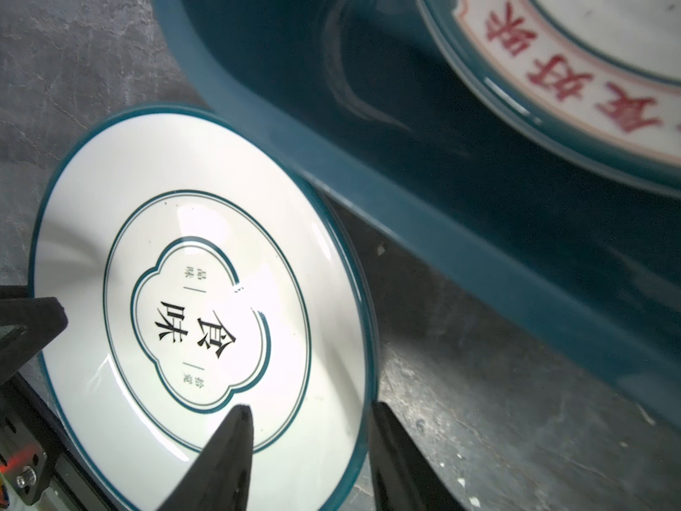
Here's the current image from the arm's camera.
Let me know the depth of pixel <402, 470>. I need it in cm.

Roughly 6.7 cm.

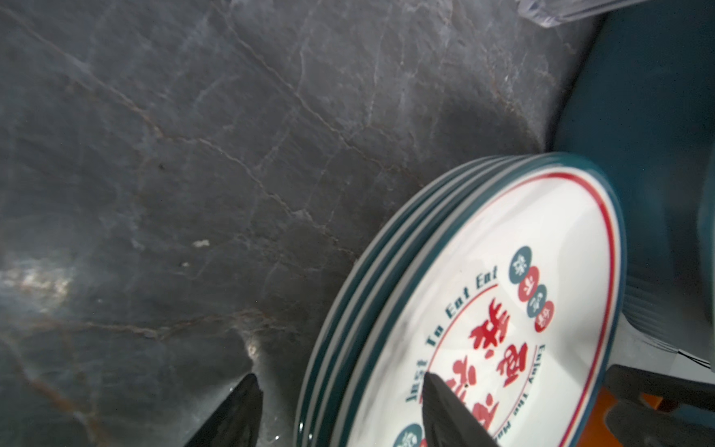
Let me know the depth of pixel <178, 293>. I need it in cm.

Roughly 8.3 cm.

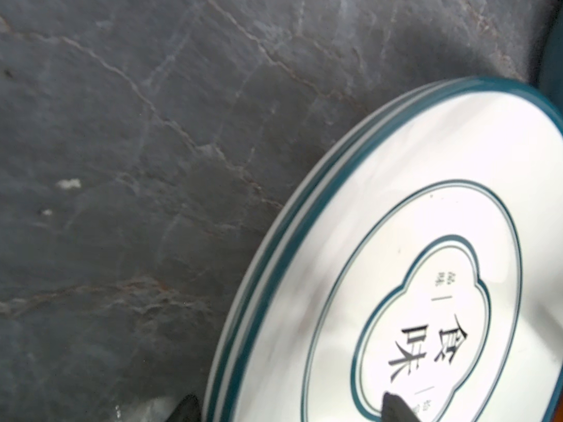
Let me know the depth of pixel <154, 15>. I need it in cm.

Roughly 8.6 cm.

